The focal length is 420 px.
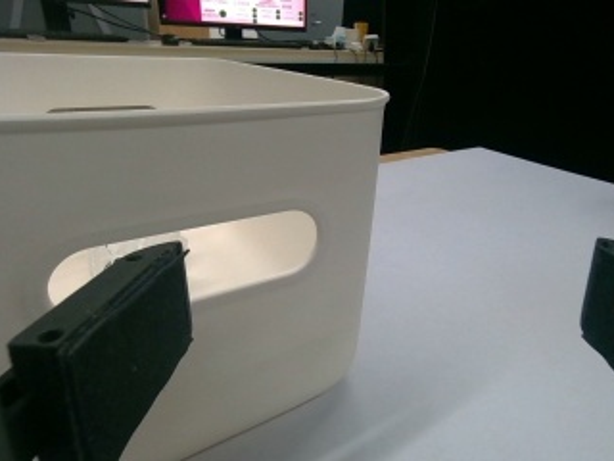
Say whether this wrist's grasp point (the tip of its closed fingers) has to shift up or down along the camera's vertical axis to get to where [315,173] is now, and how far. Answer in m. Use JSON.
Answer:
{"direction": "up", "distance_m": 0.028}

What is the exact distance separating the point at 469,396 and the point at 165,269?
0.19 metres

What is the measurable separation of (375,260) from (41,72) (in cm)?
28.2

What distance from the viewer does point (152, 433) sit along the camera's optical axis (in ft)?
0.52

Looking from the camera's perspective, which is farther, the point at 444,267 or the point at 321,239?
the point at 444,267

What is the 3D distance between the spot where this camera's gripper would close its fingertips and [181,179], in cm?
6.1

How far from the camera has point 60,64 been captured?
0.31 m

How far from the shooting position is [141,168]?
4.67 inches

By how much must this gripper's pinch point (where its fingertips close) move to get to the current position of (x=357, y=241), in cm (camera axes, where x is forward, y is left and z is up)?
(6.5, -0.3, 0.3)

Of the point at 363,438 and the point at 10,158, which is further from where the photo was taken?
the point at 363,438

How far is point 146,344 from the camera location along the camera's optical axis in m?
0.08

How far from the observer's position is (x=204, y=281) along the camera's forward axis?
30.5 cm

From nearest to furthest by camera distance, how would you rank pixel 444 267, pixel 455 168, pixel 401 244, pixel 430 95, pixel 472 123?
pixel 444 267
pixel 401 244
pixel 455 168
pixel 472 123
pixel 430 95

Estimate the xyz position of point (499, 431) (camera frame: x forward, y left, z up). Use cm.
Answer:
(19.3, -9.4, -9.7)

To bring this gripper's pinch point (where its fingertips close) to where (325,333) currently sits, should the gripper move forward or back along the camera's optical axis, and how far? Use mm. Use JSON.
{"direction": "forward", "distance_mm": 77}

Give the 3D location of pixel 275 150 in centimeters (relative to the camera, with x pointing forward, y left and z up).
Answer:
(13.7, 1.0, 2.6)

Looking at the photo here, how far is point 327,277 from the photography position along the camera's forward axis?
0.568 ft

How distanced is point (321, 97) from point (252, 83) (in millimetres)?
88

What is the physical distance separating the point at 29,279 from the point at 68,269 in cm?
22.6

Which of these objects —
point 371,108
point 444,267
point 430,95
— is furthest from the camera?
point 430,95

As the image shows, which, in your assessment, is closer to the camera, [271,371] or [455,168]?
[271,371]

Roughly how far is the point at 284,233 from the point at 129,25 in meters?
1.81

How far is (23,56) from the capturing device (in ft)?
0.98

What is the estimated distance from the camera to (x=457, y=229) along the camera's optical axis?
403 millimetres

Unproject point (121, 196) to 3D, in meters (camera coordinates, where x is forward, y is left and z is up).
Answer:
(0.119, 0.051, 0.009)

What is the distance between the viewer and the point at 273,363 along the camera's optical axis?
0.18 m

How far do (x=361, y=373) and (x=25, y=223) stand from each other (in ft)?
0.58
